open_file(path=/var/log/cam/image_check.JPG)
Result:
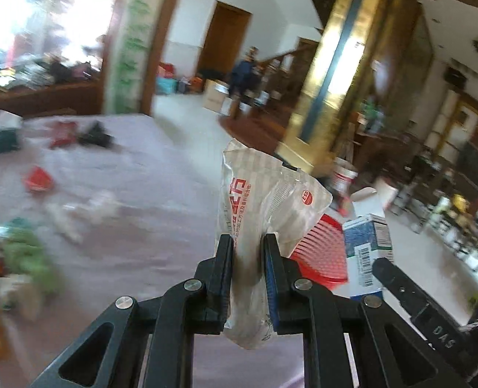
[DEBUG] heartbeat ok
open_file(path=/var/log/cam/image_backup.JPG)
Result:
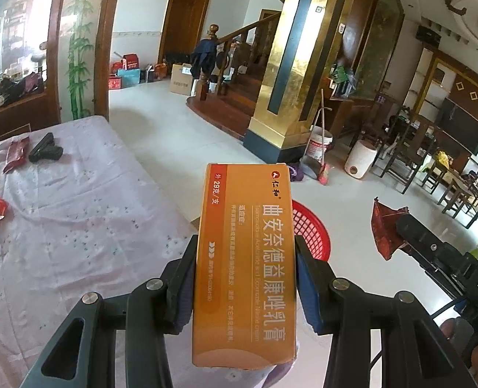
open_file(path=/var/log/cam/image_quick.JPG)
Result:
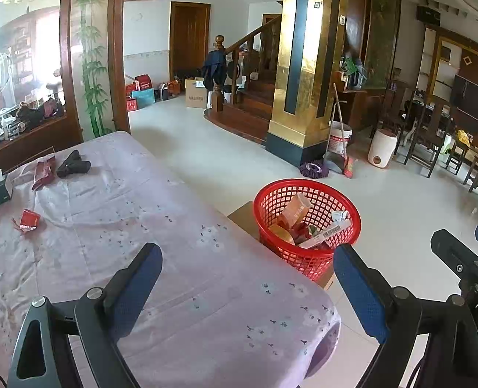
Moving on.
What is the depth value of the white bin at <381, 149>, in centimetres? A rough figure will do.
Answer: 217 centimetres.
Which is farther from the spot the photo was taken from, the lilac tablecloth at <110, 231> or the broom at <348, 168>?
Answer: The broom.
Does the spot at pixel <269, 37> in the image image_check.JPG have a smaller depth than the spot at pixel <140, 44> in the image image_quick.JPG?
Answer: No.
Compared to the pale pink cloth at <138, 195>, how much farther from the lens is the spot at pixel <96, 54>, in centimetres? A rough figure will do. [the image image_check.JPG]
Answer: 29 centimetres.
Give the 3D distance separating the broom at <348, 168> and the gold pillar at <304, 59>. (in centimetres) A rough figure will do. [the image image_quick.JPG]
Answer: 114 centimetres.
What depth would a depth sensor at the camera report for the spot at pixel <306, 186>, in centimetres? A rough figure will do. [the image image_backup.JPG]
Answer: 205 centimetres.
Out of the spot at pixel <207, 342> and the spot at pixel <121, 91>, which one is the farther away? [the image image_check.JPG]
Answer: The spot at pixel <121, 91>.
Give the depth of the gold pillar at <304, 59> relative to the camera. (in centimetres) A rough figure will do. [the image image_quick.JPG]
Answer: 160 centimetres.
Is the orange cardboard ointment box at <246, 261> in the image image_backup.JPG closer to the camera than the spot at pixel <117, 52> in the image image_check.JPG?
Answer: Yes.
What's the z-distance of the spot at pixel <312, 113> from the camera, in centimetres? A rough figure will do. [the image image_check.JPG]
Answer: 190 centimetres.
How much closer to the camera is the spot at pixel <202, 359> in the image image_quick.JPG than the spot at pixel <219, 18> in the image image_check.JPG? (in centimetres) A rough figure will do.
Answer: 353 centimetres.
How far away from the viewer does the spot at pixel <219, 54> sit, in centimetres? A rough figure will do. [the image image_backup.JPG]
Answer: 274 centimetres.
